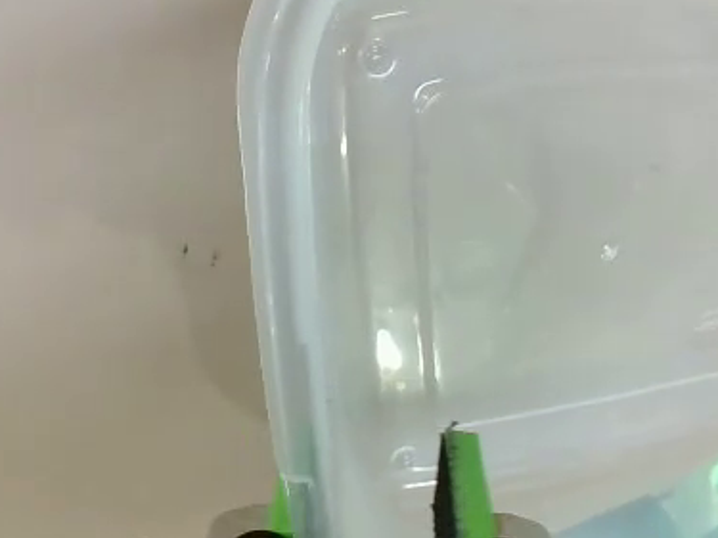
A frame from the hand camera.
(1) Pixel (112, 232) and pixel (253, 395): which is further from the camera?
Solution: Pixel (253, 395)
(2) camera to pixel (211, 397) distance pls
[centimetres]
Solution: Around 20.4 centimeters
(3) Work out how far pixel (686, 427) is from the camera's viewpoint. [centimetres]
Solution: Around 24.1 centimeters
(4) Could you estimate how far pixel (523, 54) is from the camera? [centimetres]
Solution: Around 18.0 centimeters
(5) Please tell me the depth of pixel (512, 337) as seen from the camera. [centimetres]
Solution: Around 21.2 centimeters
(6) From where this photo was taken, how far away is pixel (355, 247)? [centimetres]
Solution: Around 19.0 centimeters
